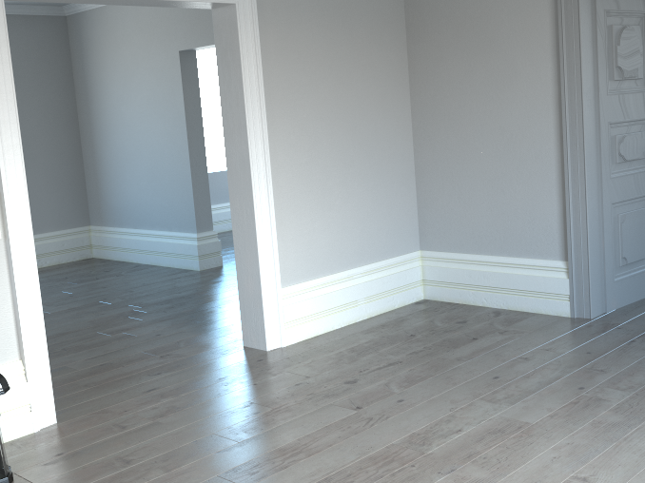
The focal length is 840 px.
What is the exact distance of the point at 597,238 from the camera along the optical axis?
528 centimetres

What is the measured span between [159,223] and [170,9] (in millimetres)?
2115

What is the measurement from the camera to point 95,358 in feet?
17.4

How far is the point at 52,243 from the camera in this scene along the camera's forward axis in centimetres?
911

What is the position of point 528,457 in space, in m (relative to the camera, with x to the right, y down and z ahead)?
(0.81, 0.85, 3.34)

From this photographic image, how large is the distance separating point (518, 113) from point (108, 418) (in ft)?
10.3

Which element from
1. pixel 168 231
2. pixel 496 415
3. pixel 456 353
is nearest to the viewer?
pixel 496 415

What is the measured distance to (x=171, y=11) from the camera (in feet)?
25.6

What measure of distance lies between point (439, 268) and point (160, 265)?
3.53m

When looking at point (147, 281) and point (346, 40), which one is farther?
point (147, 281)

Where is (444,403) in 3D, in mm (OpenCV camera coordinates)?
(580, 769, 4011)

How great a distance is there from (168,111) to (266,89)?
128 inches

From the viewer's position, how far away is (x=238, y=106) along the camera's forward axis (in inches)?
196

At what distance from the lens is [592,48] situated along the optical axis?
5.11 metres

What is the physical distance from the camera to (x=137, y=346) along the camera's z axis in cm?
551

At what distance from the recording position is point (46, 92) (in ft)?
29.6

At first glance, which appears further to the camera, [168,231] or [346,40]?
[168,231]

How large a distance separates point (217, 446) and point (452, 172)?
2.89 m

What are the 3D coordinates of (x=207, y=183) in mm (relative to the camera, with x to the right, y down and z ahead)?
(-1105, -556, 8149)

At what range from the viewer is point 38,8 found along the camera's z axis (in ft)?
29.0

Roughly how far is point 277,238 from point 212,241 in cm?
310

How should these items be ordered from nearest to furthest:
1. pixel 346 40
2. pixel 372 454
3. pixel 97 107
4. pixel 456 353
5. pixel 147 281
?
pixel 372 454, pixel 456 353, pixel 346 40, pixel 147 281, pixel 97 107

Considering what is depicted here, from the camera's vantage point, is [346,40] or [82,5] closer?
[346,40]
